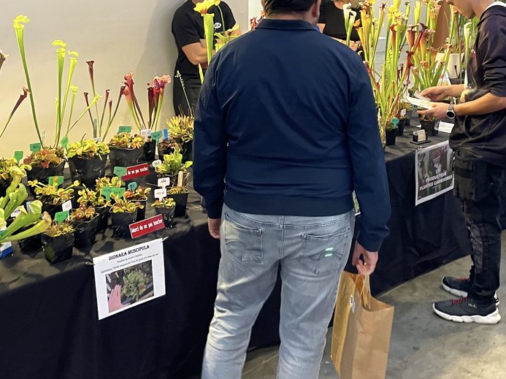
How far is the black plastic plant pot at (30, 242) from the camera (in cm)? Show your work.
Edges: (18, 247), (41, 237)
Actual size ≈ 7.5 cm
Size in pixels = √((41 - 18)² + (247 - 237)²) = 25 px
Focal length ≈ 640 px
Depth = focal length · actual size / size in pixels = 640 · 7.5 / 25 = 192.0 cm
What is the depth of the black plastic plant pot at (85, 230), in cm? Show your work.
Edges: (86, 219), (86, 249)
Actual size ≈ 8.8 cm
Size in pixels = 249 - 219 = 30 px
Depth = focal length · actual size / size in pixels = 640 · 8.8 / 30 = 187.7 cm
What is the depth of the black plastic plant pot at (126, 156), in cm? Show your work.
Edges: (109, 156), (143, 154)
Actual size ≈ 13.1 cm
Size in pixels = √((143 - 109)² + (156 - 154)²) = 34 px
Depth = focal length · actual size / size in pixels = 640 · 13.1 / 34 = 246.6 cm
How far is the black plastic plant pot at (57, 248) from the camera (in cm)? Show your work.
Edges: (42, 246), (73, 246)
Actual size ≈ 8.9 cm
Size in pixels = 73 - 42 = 31 px
Depth = focal length · actual size / size in pixels = 640 · 8.9 / 31 = 183.7 cm
